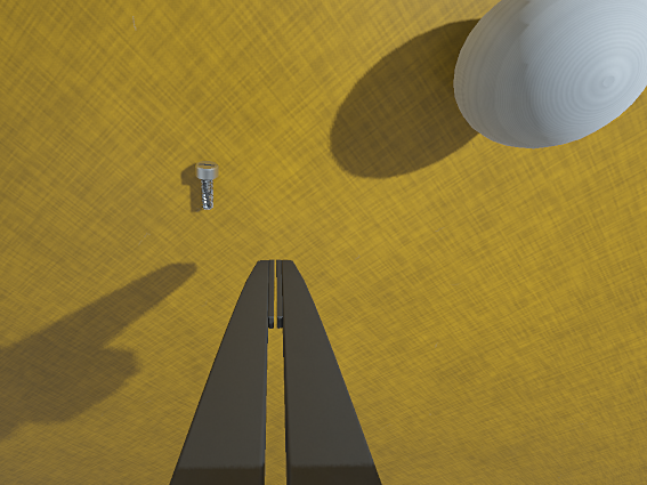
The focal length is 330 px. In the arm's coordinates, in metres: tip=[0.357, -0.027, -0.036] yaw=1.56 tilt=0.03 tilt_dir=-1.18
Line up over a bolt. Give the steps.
Bolt: pixel (207, 176)
Going straight down, the gripper lands at: (277, 209)
Gap right in the image ~ -0.034 m
Gap up in the image ~ 0.025 m
Image right, in the arm's axes = (cos(yaw), sin(yaw)) = (cos(1.56), sin(1.56)) = (0.011, 1.000)
Image up, in the arm's axes = (-sin(yaw), cos(yaw)) = (-1.000, 0.011)
Move = gap right * image right + gap up * image up = -0.034 * (0.011, 1.000) + 0.025 * (-1.000, 0.011) = (-0.025, -0.034) m
New position = tip + move = (0.357, -0.027) + (-0.025, -0.034) = (0.332, -0.061) m
Distance to move = sqrt((-0.025)**2 + (-0.034)**2) = 0.042 m
Lined up already (within 0.02 m)? 0.042 >= 0.02, so no
